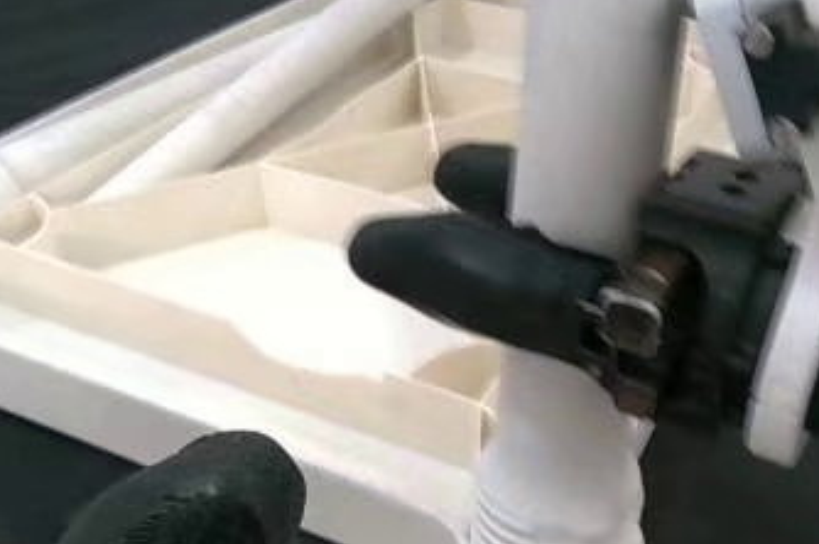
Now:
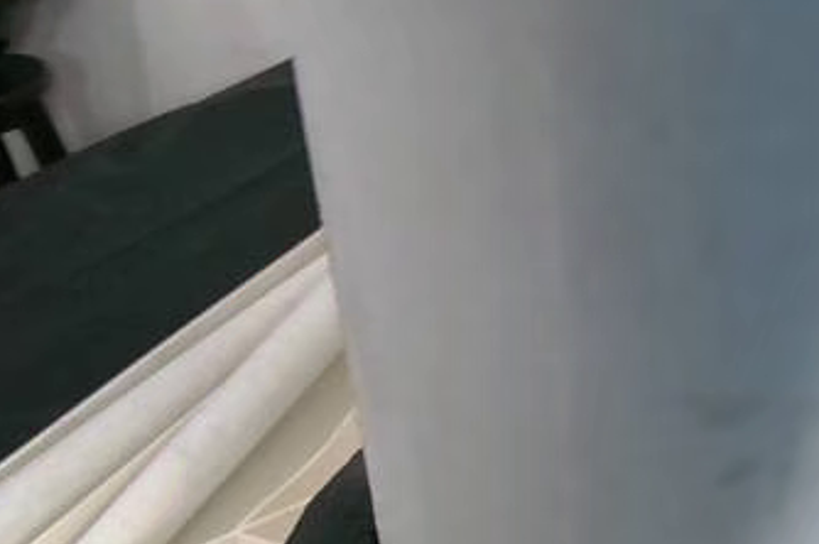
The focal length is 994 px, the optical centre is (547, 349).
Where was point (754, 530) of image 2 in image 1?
out of view
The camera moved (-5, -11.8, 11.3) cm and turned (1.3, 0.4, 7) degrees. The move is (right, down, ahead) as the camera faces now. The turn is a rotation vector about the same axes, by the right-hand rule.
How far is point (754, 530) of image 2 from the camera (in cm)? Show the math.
Match in image 1: out of view, so can't triangulate
Depth by eye ≈ 5.2 cm
